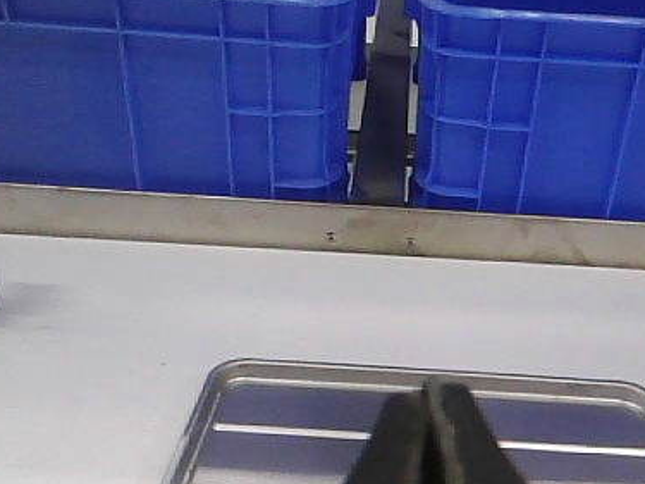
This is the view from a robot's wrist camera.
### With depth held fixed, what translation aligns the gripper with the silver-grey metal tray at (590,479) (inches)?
right 3.1in and down 7.2in

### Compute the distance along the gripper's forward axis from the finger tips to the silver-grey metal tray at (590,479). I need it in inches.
9.2in

